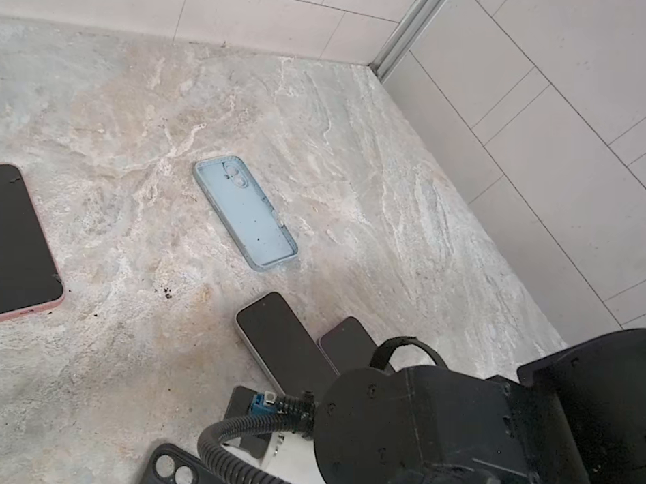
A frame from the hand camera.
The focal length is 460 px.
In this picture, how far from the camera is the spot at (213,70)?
27.0 inches.
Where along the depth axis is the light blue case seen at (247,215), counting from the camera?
21.5 inches or so.
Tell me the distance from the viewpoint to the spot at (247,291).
It's roughly 19.0 inches from the lens.
